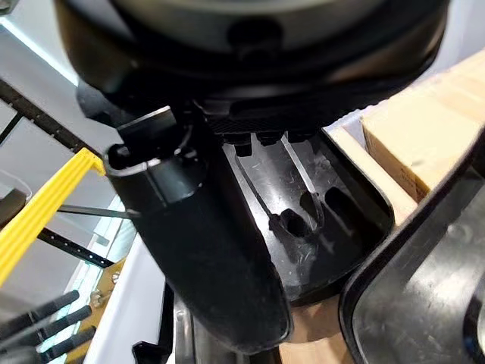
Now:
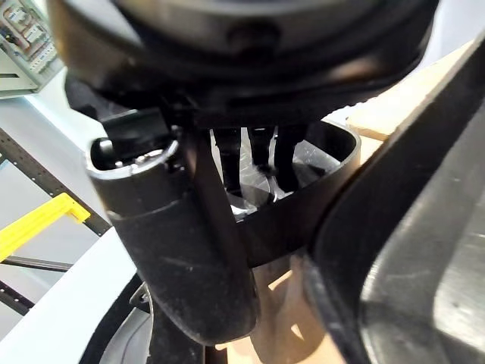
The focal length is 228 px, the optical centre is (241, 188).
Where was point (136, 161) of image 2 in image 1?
moved
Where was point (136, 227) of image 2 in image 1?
on the gripper
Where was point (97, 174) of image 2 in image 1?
moved
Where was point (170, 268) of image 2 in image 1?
on the gripper
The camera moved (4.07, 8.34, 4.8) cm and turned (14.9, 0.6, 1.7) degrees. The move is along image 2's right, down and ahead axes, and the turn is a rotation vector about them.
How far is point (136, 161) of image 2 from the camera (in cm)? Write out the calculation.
In image 1: it moved, so can't triangulate
Estimated depth ≈ 6.0 cm
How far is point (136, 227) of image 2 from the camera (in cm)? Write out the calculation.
In image 1: it moves with the camera, so can't triangulate
Estimated depth ≈ 6.3 cm
